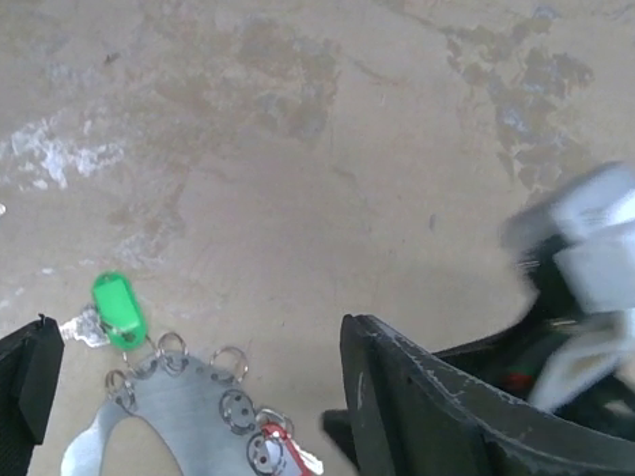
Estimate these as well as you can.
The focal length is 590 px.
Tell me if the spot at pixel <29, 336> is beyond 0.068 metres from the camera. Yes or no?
Yes
